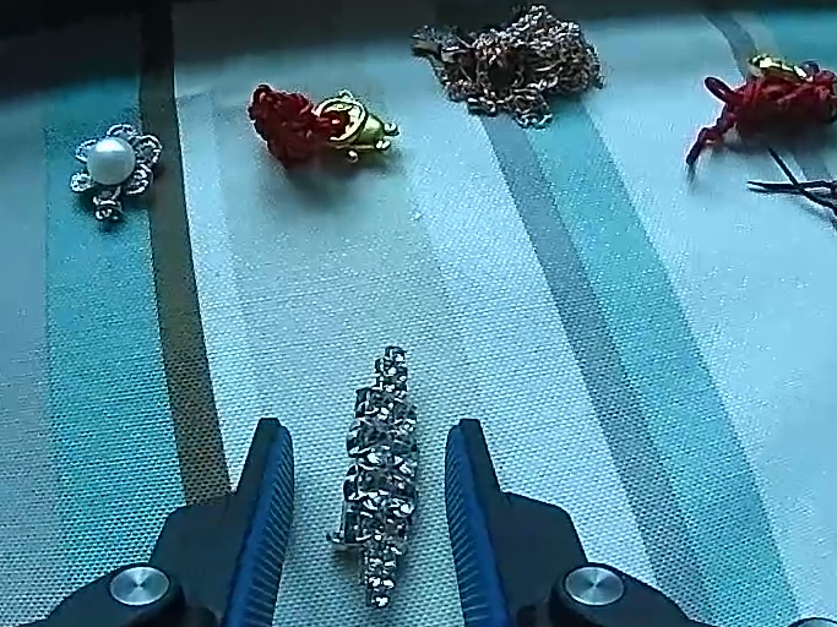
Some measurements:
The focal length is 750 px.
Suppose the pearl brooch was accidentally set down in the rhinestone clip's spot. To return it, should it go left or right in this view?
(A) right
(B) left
B
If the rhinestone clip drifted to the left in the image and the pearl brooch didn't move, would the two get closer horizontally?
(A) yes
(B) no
A
